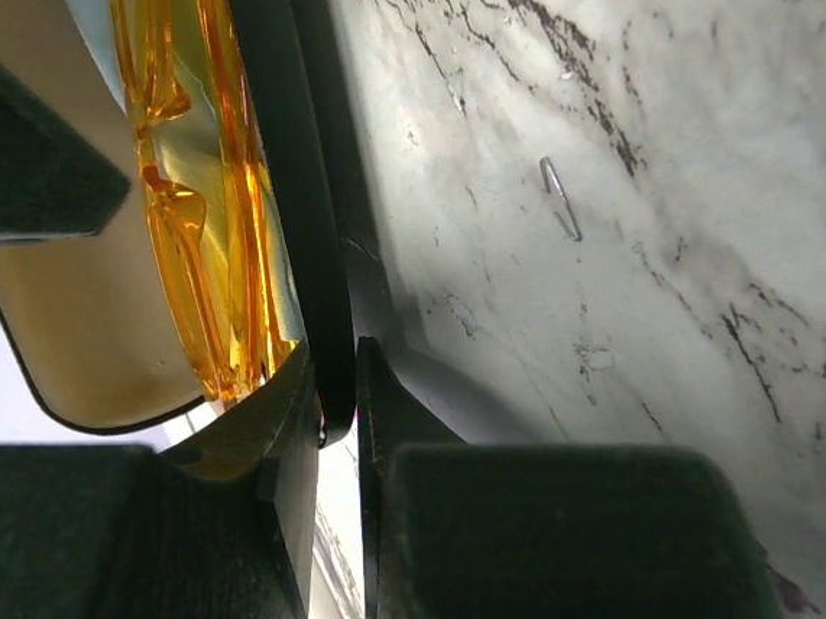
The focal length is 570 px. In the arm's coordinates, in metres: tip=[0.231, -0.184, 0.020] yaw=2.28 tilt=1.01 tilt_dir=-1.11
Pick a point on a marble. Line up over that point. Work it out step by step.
Marble: pixel (650, 58)
Spot straight below the gripper: (367, 339)
Offset right in the image ~ 0.056 m
Offset up in the image ~ 0.088 m
Image right, in the arm's axes = (cos(yaw), sin(yaw)) = (cos(2.28), sin(2.28)) = (-0.651, 0.759)
Image up, in the arm's axes = (-sin(yaw), cos(yaw)) = (-0.759, -0.651)
Move = offset right * image right + offset up * image up = 0.056 * (-0.651, 0.759) + 0.088 * (-0.759, -0.651) = (-0.103, -0.015) m
New position = tip + move = (0.231, -0.184) + (-0.103, -0.015) = (0.128, -0.199) m
Length of the move = sqrt((-0.103)**2 + (-0.015)**2) = 0.104 m
Lined up already (within 0.02 m)? 0.104 >= 0.02, so no
